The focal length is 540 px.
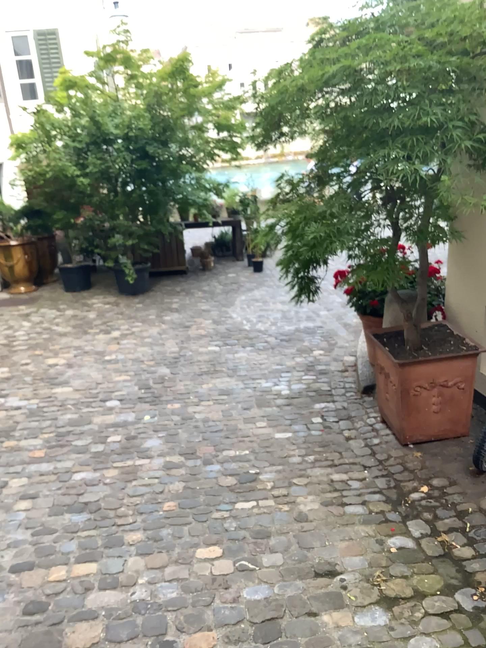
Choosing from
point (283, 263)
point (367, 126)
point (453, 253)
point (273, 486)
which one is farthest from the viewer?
point (453, 253)

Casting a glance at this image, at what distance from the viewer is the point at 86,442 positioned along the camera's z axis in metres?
3.39

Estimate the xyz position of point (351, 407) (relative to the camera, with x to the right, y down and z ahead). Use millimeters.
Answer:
(762, 628, 3762)

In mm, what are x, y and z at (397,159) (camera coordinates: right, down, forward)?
(649, -657, 2268)

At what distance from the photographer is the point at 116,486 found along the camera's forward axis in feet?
9.48

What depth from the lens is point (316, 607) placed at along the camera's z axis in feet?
6.60

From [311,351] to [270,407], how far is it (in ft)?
3.94

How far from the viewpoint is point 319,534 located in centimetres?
243

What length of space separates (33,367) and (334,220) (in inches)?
131

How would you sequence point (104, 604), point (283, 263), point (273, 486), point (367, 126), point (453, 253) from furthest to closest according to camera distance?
point (453, 253) → point (273, 486) → point (283, 263) → point (367, 126) → point (104, 604)

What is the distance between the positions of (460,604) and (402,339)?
1.48 m

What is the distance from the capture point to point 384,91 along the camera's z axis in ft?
7.25

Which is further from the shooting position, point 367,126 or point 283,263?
point 283,263

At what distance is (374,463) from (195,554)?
118 centimetres

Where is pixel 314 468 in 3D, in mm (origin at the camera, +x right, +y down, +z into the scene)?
(398, 837, 3002)

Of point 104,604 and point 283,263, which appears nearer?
point 104,604

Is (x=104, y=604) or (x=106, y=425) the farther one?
(x=106, y=425)

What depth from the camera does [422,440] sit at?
3143 mm

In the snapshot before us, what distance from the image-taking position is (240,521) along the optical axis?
2.55m

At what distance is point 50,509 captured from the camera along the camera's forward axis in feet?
8.88

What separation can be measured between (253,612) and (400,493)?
104 cm

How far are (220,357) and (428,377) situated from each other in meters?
2.26

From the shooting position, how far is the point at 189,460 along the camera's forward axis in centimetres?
313
